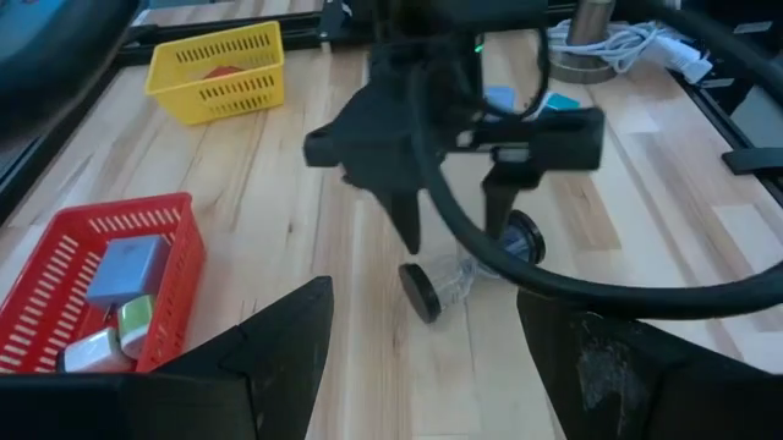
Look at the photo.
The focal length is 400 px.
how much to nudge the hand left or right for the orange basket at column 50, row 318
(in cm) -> Left: 26.5 centimetres.
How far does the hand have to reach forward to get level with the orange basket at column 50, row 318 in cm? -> About 15.1 centimetres.
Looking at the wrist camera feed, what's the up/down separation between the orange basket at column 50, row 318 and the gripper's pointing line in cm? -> Down: 10.9 centimetres.
